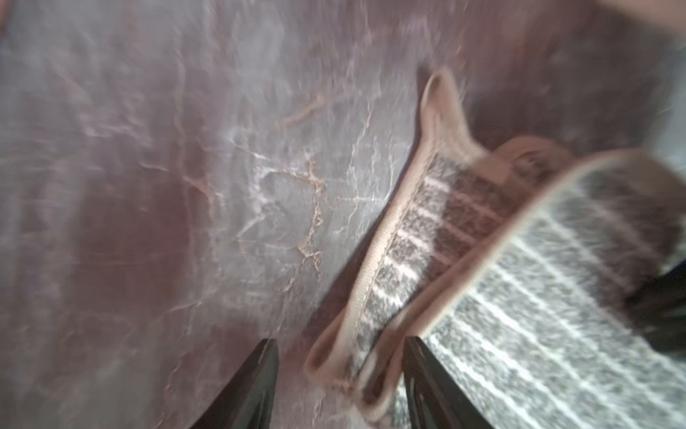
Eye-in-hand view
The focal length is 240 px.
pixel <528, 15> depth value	102 mm
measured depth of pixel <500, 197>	107 mm
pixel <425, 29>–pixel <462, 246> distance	89 mm
